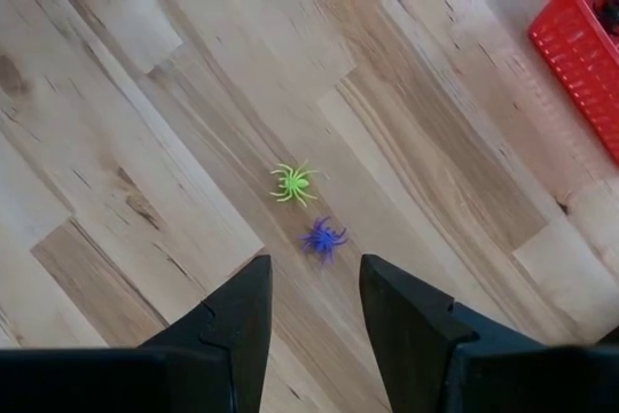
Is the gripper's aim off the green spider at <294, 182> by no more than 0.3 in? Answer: No
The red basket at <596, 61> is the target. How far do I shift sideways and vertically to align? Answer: 6.7 in to the right, then 2.4 in up
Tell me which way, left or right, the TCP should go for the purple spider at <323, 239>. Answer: Right
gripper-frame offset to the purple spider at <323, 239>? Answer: 0.6 in to the right, then 2.2 in down, then 5.5 in forward
